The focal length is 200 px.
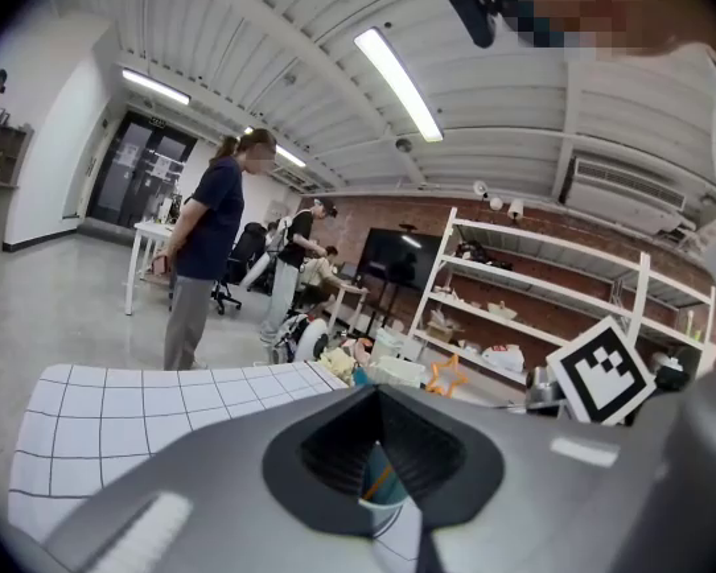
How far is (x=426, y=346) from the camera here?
8.148ft

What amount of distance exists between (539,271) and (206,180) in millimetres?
2983

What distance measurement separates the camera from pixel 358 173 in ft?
12.219

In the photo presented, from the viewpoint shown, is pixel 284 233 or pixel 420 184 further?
pixel 420 184

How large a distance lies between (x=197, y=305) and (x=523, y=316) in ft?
9.415

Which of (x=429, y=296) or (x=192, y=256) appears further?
(x=429, y=296)

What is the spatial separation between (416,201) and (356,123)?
1506mm

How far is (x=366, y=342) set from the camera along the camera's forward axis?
2276 mm

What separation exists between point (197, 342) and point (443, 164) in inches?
131.48

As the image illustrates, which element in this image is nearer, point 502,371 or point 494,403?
point 502,371

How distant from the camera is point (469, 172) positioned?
7.822 feet

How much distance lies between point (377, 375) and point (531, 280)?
1.545m

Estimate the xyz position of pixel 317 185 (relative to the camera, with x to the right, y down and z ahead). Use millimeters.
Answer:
(-999, -2469, 4554)

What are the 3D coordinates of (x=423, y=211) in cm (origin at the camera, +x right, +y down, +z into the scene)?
(102.1, -118.7, 294.1)

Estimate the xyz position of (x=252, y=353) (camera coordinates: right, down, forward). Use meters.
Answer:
(-0.930, 0.582, 1.606)

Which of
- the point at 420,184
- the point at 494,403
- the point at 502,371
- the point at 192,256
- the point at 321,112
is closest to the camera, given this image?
the point at 192,256

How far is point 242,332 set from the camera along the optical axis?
1.886 m

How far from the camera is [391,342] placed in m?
1.959

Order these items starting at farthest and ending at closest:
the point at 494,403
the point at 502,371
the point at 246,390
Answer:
the point at 494,403 → the point at 502,371 → the point at 246,390

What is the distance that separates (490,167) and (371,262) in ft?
6.863

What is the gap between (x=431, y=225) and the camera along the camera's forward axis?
281.9 cm

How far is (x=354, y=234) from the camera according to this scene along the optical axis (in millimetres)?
3756

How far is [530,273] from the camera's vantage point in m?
1.868
